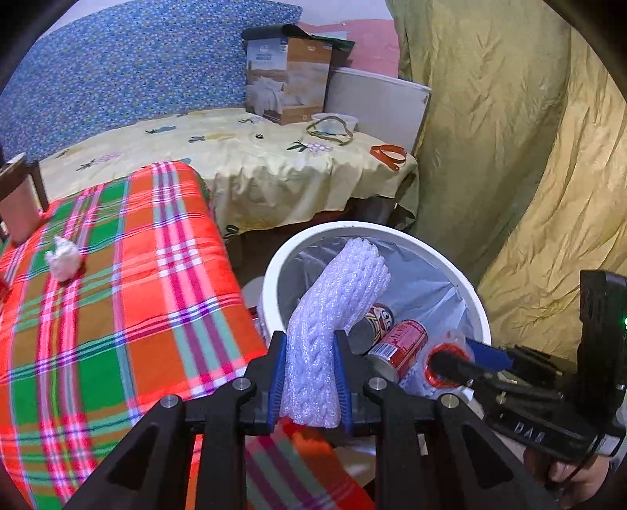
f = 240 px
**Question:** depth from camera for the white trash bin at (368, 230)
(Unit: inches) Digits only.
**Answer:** 11.9

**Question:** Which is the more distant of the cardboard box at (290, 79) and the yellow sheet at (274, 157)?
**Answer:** cardboard box

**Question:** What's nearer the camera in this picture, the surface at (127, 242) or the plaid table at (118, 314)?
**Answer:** plaid table at (118, 314)

